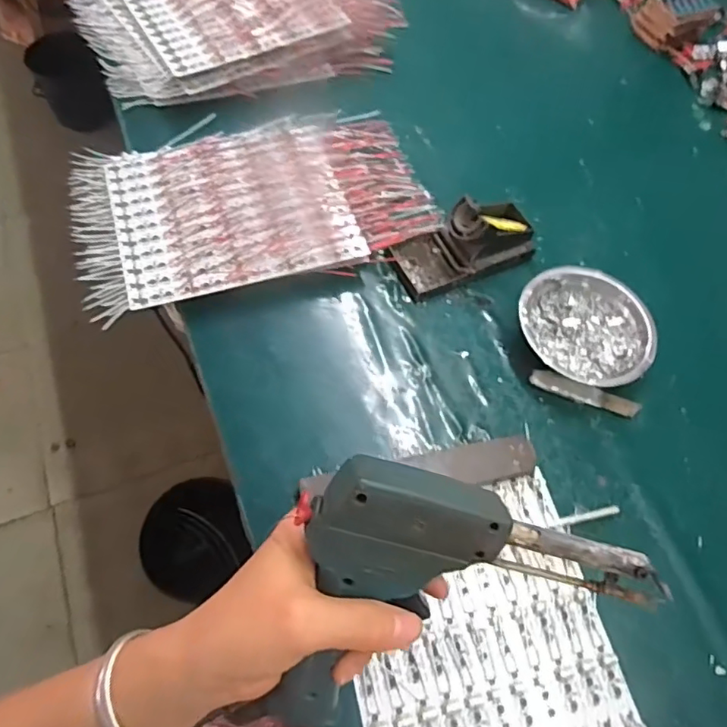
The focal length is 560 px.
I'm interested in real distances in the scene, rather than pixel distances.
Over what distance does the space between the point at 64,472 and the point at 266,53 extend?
3.100ft

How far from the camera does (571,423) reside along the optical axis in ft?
1.706

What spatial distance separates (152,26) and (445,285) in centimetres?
46.0

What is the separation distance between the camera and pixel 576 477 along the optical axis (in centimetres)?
49.4

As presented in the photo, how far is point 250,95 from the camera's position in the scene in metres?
0.697

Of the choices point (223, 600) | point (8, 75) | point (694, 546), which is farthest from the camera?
point (8, 75)

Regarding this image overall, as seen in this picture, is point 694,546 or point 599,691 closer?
point 599,691

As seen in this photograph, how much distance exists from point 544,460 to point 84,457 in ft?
3.302

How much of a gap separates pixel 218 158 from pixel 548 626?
1.777 ft

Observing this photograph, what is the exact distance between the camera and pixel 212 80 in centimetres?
64.5

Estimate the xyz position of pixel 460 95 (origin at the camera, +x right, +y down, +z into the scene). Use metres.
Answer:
(0.126, -0.350, 0.729)

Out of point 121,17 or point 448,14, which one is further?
point 448,14

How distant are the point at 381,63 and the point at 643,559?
0.687m

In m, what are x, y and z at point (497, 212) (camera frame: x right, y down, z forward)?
(0.146, -0.165, 0.608)

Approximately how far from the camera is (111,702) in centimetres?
27.9

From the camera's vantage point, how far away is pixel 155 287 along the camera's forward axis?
51.4 centimetres

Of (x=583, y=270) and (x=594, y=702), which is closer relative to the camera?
(x=594, y=702)

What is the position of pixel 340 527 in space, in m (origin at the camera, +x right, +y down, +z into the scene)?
(-0.010, 0.072, 0.245)

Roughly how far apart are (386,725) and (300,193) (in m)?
0.476

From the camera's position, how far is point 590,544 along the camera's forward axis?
0.899 feet

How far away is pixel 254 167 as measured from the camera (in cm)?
59.4

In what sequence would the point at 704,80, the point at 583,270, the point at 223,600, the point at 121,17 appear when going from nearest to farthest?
the point at 223,600, the point at 583,270, the point at 121,17, the point at 704,80

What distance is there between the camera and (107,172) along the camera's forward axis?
0.576 meters
